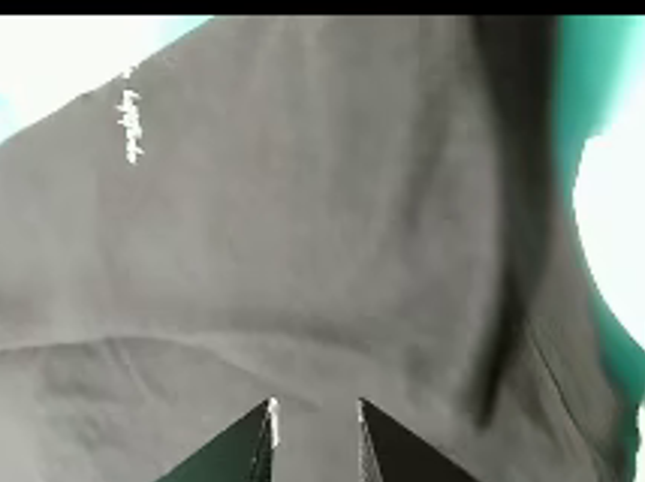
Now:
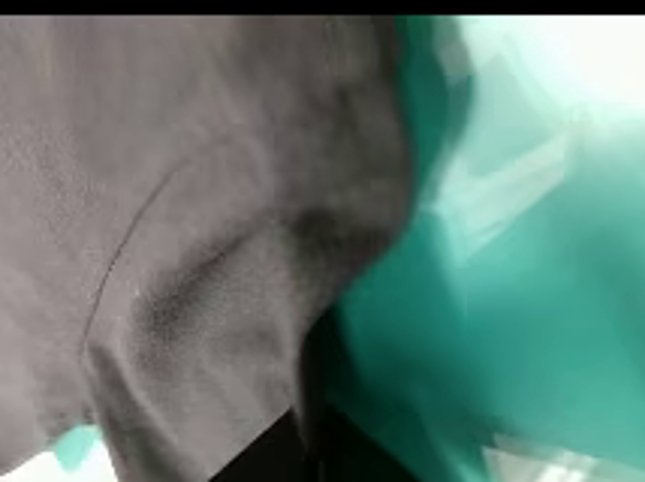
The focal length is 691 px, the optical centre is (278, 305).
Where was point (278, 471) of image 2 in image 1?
on the gripper
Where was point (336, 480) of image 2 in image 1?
on the gripper
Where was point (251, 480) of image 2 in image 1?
on the gripper
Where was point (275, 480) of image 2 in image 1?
on the gripper
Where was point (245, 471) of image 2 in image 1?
on the gripper
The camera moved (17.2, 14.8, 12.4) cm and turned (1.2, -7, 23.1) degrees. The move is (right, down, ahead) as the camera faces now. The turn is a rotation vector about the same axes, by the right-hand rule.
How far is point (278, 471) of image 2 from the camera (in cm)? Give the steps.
Match in image 1: it moves with the camera, so can't triangulate
Depth ≈ 12.4 cm
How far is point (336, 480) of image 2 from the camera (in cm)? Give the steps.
Match in image 1: it moves with the camera, so can't triangulate
Depth ≈ 12.1 cm
